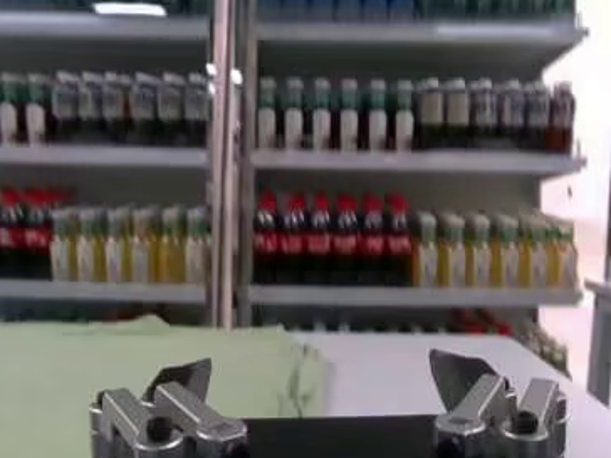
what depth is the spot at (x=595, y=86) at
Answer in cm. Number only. 176.2
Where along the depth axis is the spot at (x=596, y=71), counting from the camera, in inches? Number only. 69.3
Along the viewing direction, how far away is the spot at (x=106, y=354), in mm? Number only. 537
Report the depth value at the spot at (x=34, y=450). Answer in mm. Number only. 384
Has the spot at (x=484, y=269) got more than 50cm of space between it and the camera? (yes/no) yes
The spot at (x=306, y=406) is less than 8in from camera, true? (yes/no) no
